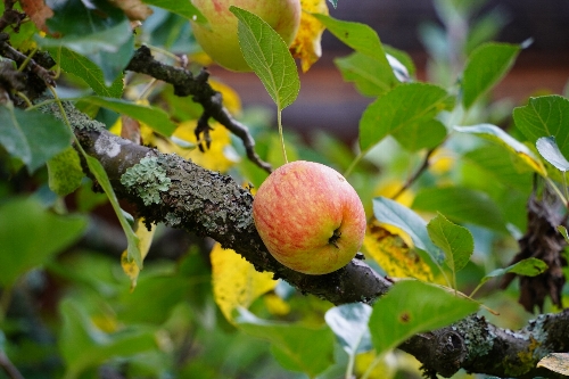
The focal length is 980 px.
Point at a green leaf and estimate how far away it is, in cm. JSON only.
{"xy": [117, 209], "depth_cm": 51.4}
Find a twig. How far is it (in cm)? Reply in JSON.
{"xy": [197, 95], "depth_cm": 66.4}
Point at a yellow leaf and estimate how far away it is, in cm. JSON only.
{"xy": [236, 281], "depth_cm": 69.4}
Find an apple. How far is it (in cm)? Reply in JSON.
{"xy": [310, 217], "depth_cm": 52.4}
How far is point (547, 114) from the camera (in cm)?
58.8
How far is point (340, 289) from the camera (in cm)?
56.4
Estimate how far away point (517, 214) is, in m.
0.800
